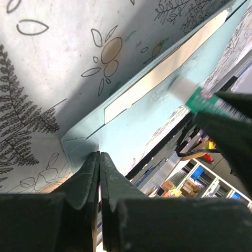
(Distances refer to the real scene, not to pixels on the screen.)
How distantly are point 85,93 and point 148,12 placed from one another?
4.4 centimetres

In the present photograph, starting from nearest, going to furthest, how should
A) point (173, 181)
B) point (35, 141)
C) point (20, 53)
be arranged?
point (20, 53)
point (35, 141)
point (173, 181)

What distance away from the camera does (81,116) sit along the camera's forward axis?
0.107 m

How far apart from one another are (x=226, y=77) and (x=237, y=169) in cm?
29.8

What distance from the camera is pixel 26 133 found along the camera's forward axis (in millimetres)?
83

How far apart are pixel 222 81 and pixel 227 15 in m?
0.245

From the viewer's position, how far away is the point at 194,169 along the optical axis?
436.7 cm

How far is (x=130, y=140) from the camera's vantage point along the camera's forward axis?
195 mm

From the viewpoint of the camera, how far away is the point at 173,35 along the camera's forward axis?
0.134 metres

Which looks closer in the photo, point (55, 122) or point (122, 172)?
point (55, 122)

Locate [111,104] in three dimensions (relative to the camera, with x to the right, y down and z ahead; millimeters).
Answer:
(-8, -11, 121)

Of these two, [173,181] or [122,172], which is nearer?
[122,172]

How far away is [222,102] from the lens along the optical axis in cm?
17.7

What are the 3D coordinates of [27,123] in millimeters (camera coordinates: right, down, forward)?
(-36, -1, 80)

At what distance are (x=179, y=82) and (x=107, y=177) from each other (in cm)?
11.5

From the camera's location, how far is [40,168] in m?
0.106

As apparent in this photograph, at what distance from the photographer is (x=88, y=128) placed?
118mm
